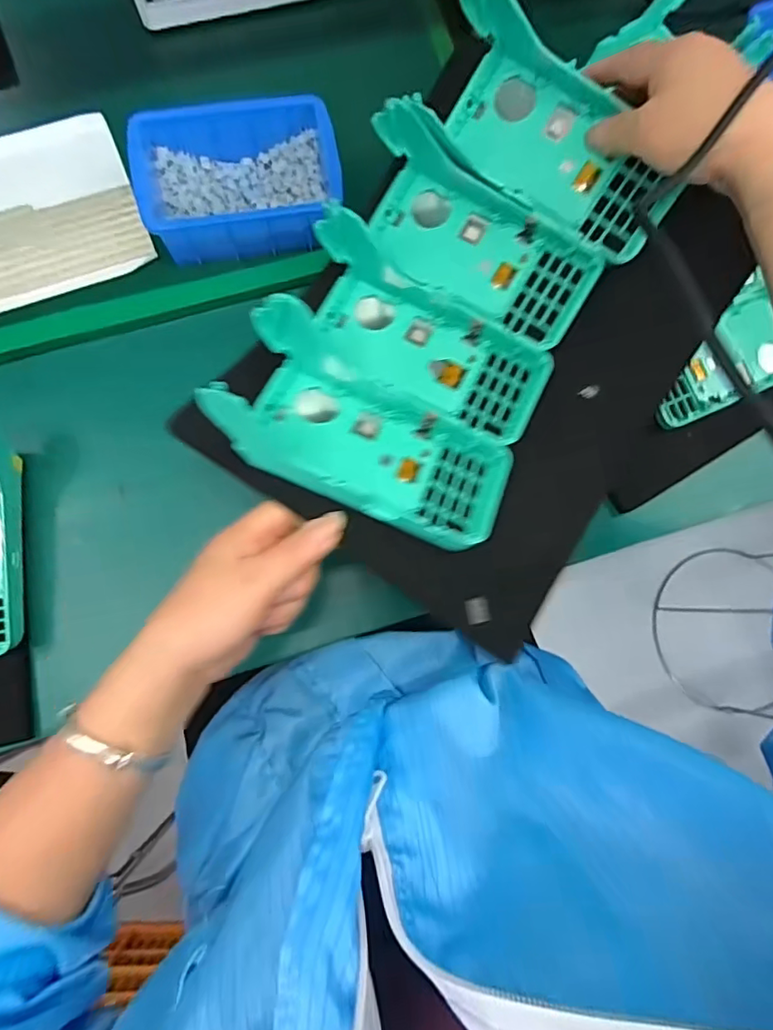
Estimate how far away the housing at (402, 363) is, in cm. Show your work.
Opposite edges: (273, 295), (540, 399)
Real size: about 17.9 cm
Apparent size = sqrt((540 - 273)^2 + (399 - 295)^2) = 287 px
Focal length: about 540 px
Distance = focal length * real size / apparent size = 540 * 17.9 / 287 = 33.7 cm
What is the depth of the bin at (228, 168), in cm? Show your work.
Opposite edges: (130, 180), (342, 180)
Real size: about 16.9 cm
Apparent size = 342 - 130 = 212 px
Distance = focal length * real size / apparent size = 540 * 16.9 / 212 = 43.0 cm
